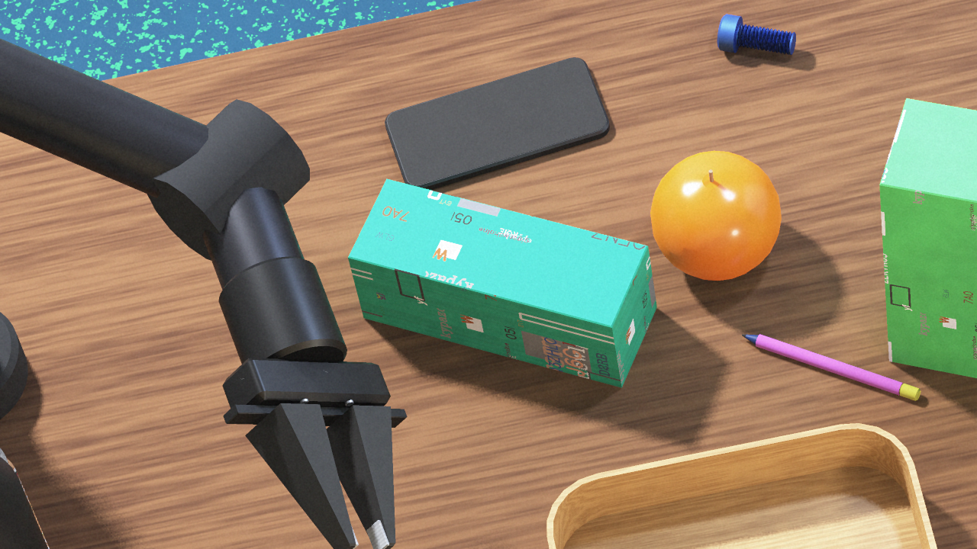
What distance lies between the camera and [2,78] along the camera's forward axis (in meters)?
2.155

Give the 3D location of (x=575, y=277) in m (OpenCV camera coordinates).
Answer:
(0.055, 0.002, 2.329)

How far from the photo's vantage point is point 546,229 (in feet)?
7.718

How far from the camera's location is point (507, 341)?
7.772 ft

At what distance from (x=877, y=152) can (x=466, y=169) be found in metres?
0.271

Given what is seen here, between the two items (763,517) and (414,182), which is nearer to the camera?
(763,517)

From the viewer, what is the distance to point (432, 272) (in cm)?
234.4

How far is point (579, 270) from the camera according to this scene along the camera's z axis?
2332mm

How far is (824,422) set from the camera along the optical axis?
2330mm

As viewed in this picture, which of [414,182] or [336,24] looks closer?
[414,182]

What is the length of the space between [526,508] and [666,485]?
9.3cm

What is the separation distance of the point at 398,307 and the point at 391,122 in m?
0.164

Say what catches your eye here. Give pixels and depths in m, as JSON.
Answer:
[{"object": "box", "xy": [504, 282], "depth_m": 2.333}, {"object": "pen", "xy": [834, 366], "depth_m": 2.344}]

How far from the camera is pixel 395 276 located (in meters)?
2.356

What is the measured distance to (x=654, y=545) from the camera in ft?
7.516

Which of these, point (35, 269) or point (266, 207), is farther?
point (35, 269)

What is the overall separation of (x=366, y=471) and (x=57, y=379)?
377 mm

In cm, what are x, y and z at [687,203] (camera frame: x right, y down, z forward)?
(12.5, -4.5, 234.9)
